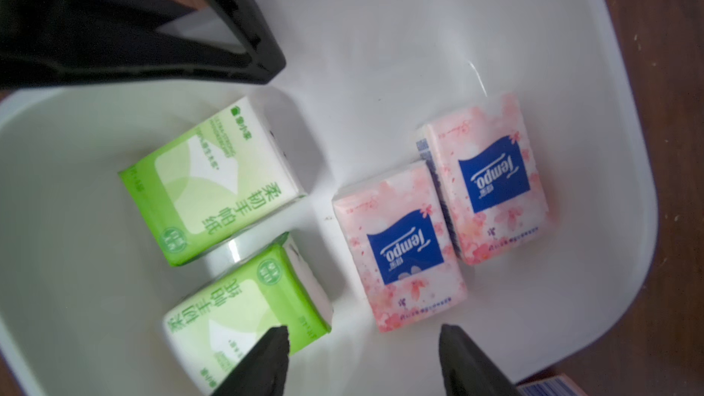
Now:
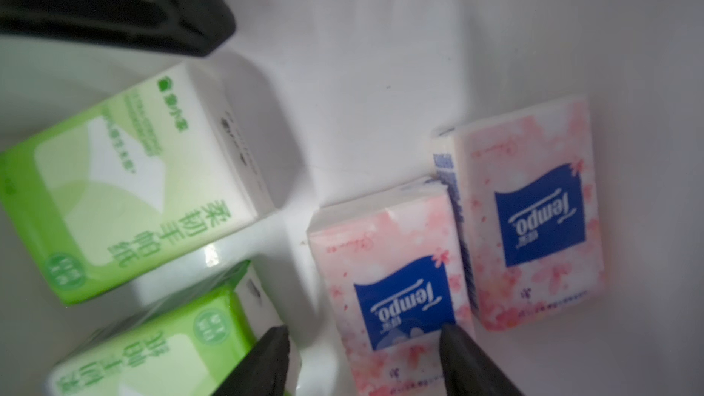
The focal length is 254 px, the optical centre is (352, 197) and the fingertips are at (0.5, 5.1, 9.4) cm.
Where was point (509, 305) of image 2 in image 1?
[480, 242]
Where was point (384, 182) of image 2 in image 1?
[382, 167]
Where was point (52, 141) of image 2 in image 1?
[166, 154]
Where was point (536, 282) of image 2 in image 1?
[498, 222]
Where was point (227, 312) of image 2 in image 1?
[278, 261]
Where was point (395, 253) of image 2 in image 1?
[393, 209]
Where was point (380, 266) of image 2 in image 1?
[384, 220]
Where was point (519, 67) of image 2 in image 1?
[470, 74]
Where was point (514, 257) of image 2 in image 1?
[479, 205]
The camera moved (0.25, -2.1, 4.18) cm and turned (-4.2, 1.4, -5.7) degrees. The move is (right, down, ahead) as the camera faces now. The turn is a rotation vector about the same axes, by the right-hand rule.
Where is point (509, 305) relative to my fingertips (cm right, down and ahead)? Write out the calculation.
Match in image 1: (480, 242)
Lens distortion: small
With the camera's turn undone = (480, 242) rotated by (4.2, -1.4, 5.7) degrees = (467, 234)
Disparity in y = 234 − 305 = -71 px
Pixels from centre = 234 − 197 = 37 px
Depth = (focal length × move down − pixels from centre × move ahead) ÷ disparity = (254 × (-2.1) − 37 × 4.18) ÷ (-71) = (-533.4 − 154.66) ÷ (-71) = -688.06 ÷ (-71) = 9.7 cm
Right of the camera ≈ 6.0 cm
Down from the camera ≈ 3.9 cm
Offset = (right, down, depth) − fingertips = (6.0, 3.9, 9.7) − (0.5, 5.1, 9.4) = (5.5, -1.2, 0.3) cm
Between the fingers? no
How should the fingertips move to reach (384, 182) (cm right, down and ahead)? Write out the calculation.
Match in image 1: (382, 167)
Lens distortion: small
With the camera's turn undone = (382, 167) rotated by (4.2, -1.4, 5.7) degrees = (380, 151)
Disparity in y = 151 − 182 = -31 px
Pixels from centre = 151 − 197 = -46 px
Depth = (focal length × move down − pixels from centre × move ahead) ÷ disparity = (254 × (-2.1) − (-46) × 4.18) ÷ (-31) = (-533.4 − (-192.28)) ÷ (-31) = -341.12 ÷ (-31) = 11.0 cm
Right of the camera = (x − centre x) × depth ÷ focal length = (384 − 352) × 11.0 ÷ 254 = 1.4 cm
Down from the camera = (y − centre y) × depth ÷ focal length = (182 − 197) × 11.0 ÷ 254 = -0.6 cm
Offset = (right, down, depth) − fingertips = (1.4, -0.6, 11.0) − (0.5, 5.1, 9.4) = (0.9, -5.7, 1.6) cm
Between the fingers? no
